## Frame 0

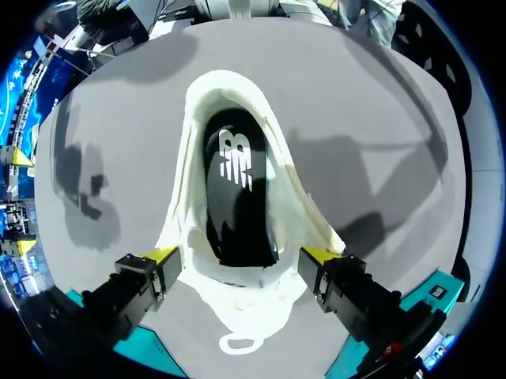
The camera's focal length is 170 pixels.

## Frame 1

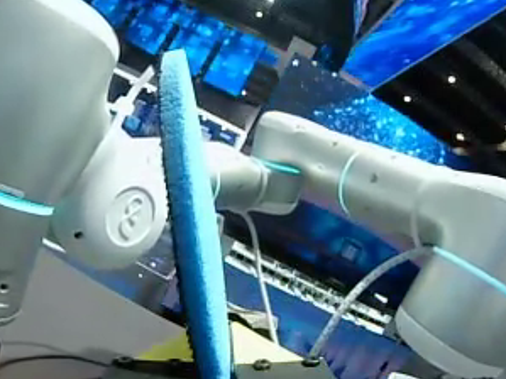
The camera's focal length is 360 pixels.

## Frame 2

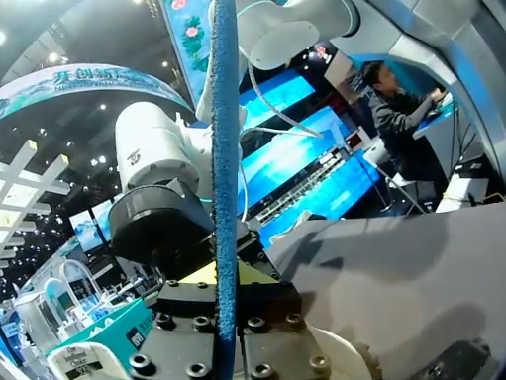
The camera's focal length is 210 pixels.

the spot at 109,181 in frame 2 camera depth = 5820 millimeters
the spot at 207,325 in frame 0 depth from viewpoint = 205 millimeters
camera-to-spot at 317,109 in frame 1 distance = 2320 millimeters
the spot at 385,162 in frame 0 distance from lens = 191 millimeters
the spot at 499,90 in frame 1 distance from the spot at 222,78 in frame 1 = 5098 millimeters
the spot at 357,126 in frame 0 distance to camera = 192 millimeters
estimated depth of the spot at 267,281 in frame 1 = 2348 millimeters
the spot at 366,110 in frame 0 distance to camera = 190 millimeters
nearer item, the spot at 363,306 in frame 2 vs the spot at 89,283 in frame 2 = the spot at 363,306 in frame 2
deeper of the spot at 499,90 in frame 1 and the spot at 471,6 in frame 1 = the spot at 499,90 in frame 1
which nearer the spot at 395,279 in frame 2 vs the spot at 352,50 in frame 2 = the spot at 395,279 in frame 2
